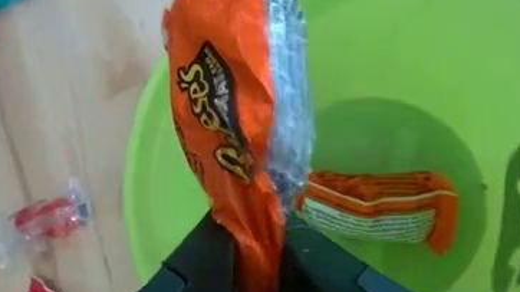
Give me the range from the camera to the orange candy packet at 239,112. Measure in cm.

8.2 cm

Distance and direction, both horizontal and vertical, from the gripper's aim to the orange candy packet at 239,112? Measure in cm.

Left: 0.6 cm and up: 3.3 cm

